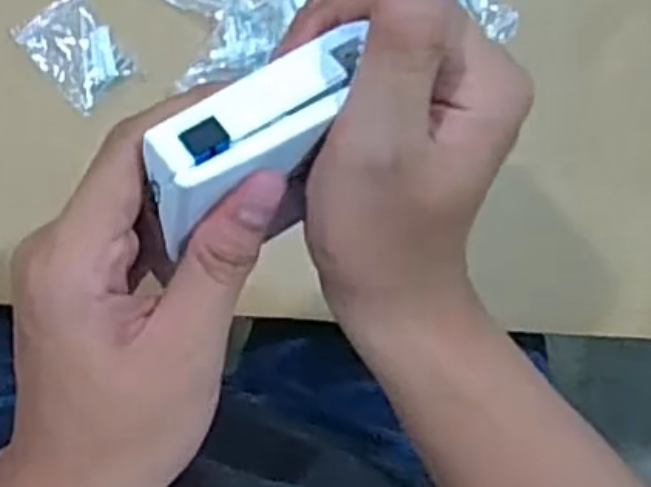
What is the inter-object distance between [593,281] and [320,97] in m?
0.324

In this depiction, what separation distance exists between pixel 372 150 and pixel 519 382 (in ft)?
0.372

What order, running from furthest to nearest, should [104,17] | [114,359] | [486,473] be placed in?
[104,17]
[486,473]
[114,359]

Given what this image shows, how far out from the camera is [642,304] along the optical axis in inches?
21.49

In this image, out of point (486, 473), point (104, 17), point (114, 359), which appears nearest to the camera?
point (114, 359)

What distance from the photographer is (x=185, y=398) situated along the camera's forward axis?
0.285 m

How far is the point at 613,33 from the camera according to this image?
56.5 centimetres

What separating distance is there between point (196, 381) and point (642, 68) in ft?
1.291

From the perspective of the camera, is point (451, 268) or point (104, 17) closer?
point (451, 268)

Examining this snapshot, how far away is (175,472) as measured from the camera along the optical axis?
297 millimetres

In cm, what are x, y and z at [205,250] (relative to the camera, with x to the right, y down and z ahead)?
(-3.7, 0.2, 27.3)

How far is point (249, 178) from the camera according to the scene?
0.264 m

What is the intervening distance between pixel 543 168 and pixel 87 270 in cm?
36.6

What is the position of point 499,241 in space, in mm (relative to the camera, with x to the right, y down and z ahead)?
(105, -3, 580)

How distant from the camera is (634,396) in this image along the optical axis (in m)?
1.342

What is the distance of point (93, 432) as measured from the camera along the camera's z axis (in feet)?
0.911

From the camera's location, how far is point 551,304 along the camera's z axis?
560 millimetres

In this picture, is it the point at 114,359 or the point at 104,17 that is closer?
the point at 114,359

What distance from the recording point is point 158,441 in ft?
0.942

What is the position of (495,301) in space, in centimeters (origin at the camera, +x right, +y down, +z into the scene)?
(10.2, 3.4, 57.8)

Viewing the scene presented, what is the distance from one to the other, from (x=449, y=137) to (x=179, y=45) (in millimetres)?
255

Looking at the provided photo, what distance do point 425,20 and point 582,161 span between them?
33.2cm
